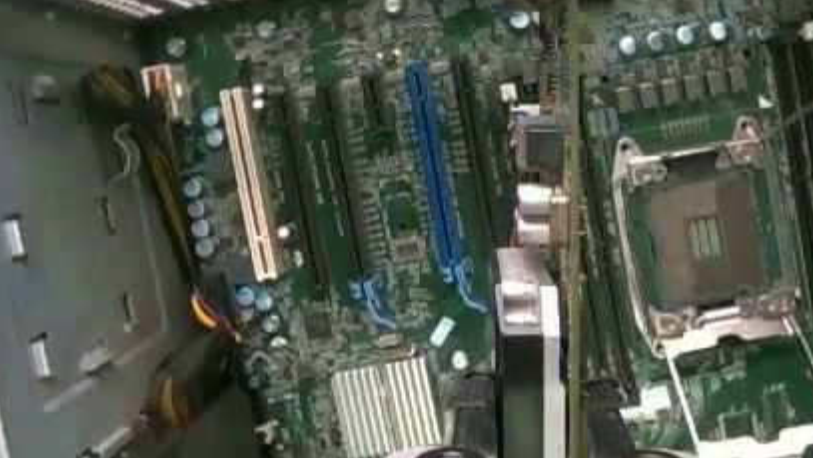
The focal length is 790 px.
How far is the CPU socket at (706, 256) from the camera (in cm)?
35.7
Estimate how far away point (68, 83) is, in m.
0.292
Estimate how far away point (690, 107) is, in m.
0.361
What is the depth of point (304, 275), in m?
0.362
